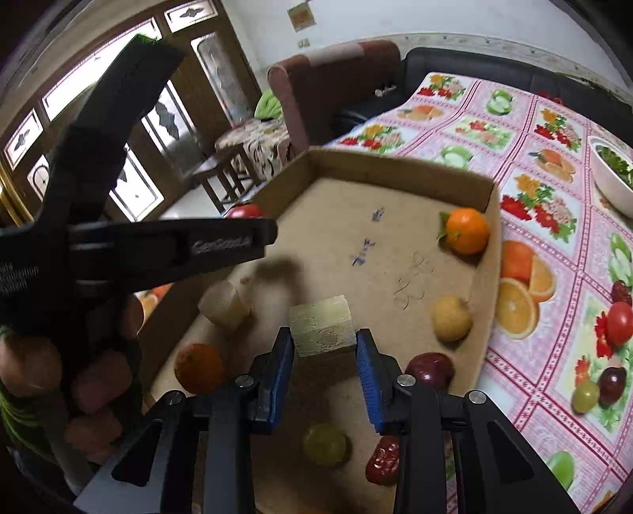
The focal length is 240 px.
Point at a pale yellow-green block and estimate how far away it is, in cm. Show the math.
Pixel: (321, 327)
Edge pixels: (316, 303), (328, 352)
Apparent size = sqrt((328 - 316)**2 + (352 - 303)**2) = 50 px
Actual size ~ 2.5 cm
Distance = focal length * actual size / apparent size = 240 * 2.5 / 50 = 12.0 cm
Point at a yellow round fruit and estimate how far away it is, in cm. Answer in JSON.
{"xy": [451, 318], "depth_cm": 12.1}
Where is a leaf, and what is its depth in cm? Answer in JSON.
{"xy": [443, 225], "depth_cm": 16.2}
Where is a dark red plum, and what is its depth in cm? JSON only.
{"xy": [429, 369], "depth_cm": 10.6}
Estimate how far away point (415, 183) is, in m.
0.209
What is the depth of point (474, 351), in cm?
9.9
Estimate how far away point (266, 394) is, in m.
0.070
